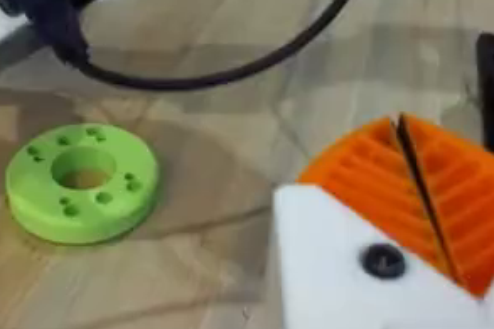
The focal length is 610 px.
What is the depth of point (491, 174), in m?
0.142
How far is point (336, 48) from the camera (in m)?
0.547
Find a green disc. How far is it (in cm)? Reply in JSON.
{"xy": [83, 169], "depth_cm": 38.6}
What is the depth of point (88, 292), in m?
0.321
